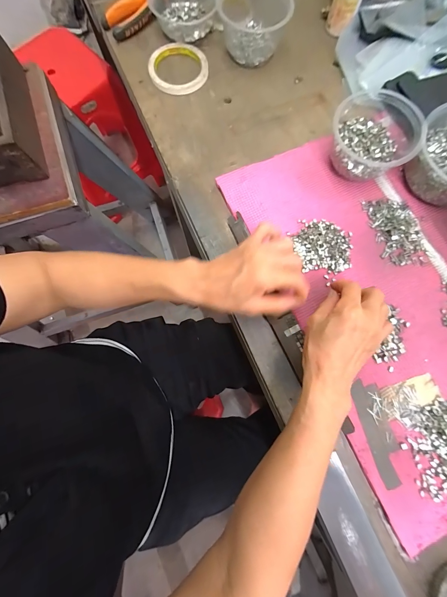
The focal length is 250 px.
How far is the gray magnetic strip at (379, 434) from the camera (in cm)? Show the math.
Edge pixels: (359, 379), (398, 487)
Actual span ≈ 14.0 cm
Span in pixels = sqrt((398 - 359)^2 + (487 - 379)^2) = 115 px
Depth = focal length * actual span / span in pixels = 250 * 14.0 / 115 = 30.4 cm
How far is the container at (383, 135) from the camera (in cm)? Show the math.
Edge pixels: (332, 131), (422, 131)
Actual span ≈ 12.8 cm
Span in pixels = 422 - 332 = 90 px
Depth = focal length * actual span / span in pixels = 250 * 12.8 / 90 = 35.6 cm
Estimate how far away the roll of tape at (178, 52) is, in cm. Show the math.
Edge pixels: (147, 68), (208, 68)
Actual span ≈ 10.3 cm
Span in pixels = 208 - 147 = 61 px
Depth = focal length * actual span / span in pixels = 250 * 10.3 / 61 = 42.2 cm
